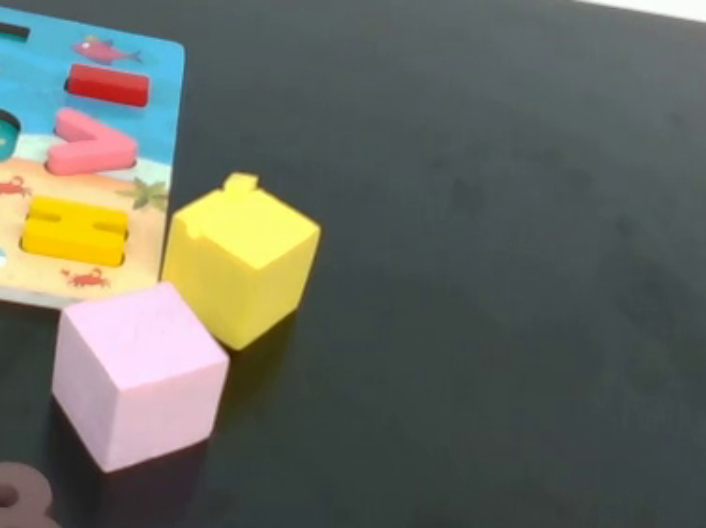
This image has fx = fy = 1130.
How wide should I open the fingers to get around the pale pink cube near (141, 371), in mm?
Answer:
45 millimeters
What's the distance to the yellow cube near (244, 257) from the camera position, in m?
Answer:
0.307 meters
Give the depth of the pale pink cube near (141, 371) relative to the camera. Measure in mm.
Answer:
267 millimeters
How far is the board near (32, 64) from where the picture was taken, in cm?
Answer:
41.2 centimeters
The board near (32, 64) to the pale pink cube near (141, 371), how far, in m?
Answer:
0.186 meters
